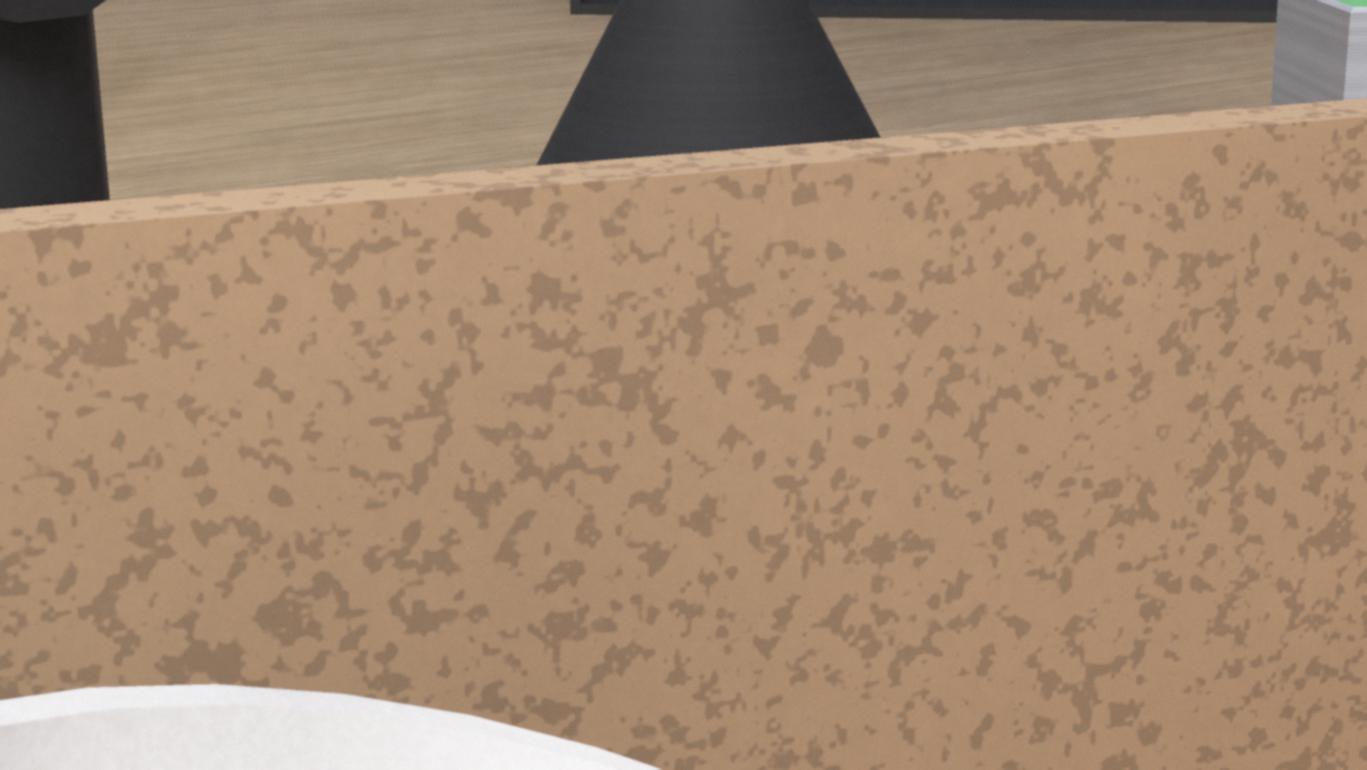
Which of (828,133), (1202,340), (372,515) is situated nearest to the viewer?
(372,515)

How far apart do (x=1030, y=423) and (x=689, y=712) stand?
0.171ft

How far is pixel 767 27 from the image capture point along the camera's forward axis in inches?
14.35

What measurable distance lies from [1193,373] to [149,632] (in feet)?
0.409

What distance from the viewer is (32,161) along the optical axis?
42.4 centimetres

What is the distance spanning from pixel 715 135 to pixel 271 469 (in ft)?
0.503

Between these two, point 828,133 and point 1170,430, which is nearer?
point 1170,430

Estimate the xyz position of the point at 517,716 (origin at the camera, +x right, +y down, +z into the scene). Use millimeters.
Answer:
(-18, 37, 240)

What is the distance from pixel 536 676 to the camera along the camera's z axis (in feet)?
0.784

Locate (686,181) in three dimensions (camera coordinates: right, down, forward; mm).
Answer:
(0, -22, 229)

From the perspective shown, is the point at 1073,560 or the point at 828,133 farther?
the point at 828,133

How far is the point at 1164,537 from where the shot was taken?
0.264m

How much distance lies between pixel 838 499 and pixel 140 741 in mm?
100

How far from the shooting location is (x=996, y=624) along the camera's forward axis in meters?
0.259

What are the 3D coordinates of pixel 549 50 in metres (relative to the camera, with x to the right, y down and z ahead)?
(-0.094, -0.233, 1.510)

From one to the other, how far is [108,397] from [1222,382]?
0.429ft

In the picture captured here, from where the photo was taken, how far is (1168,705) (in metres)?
0.272

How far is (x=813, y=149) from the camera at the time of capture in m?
0.242

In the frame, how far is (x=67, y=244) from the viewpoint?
208mm

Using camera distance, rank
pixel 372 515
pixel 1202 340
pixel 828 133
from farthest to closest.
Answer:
pixel 828 133, pixel 1202 340, pixel 372 515

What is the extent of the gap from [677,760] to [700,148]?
0.137 meters

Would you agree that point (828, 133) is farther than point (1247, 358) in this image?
Yes

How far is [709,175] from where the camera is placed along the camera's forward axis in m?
0.230
